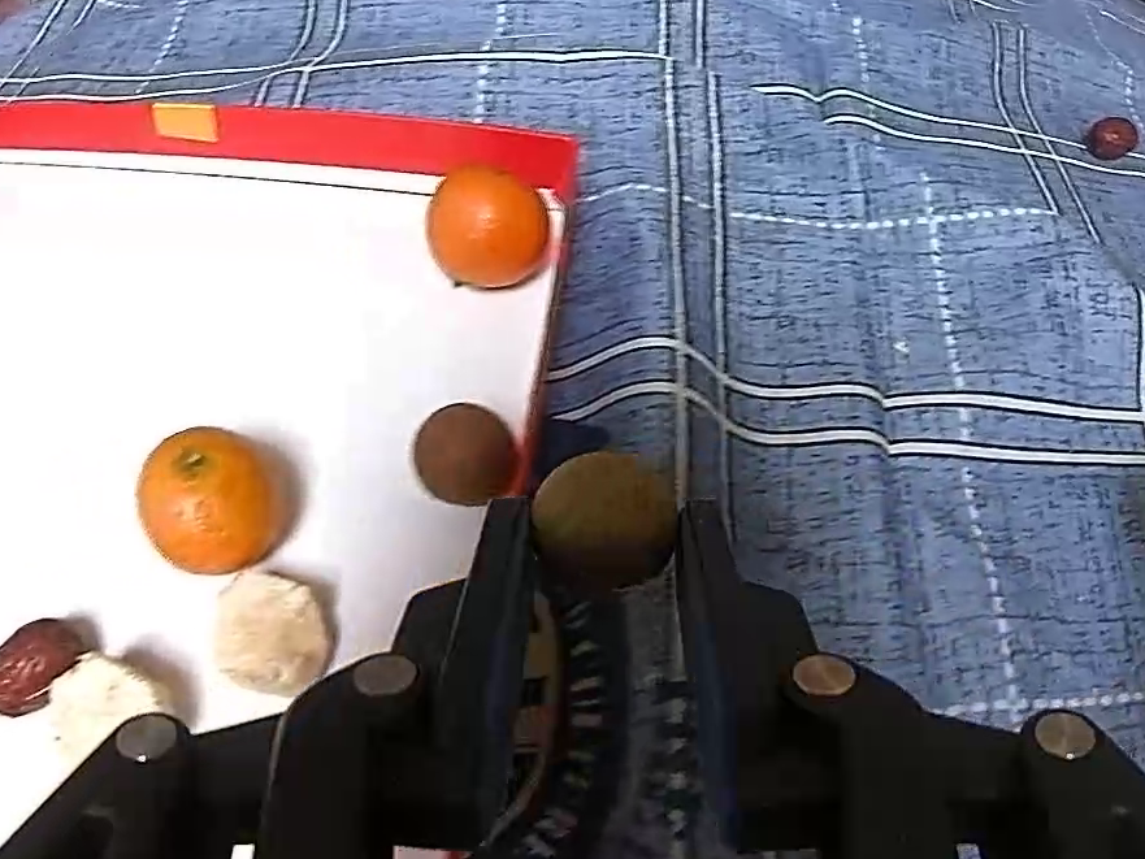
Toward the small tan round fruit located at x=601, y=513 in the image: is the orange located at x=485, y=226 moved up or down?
down
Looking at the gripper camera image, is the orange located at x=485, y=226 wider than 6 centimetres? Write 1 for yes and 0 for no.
0
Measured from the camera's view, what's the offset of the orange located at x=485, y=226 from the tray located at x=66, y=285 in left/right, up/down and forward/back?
right by 13.4 centimetres, up by 1.3 centimetres, back by 0.6 centimetres
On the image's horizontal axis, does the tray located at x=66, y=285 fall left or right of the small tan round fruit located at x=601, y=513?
left
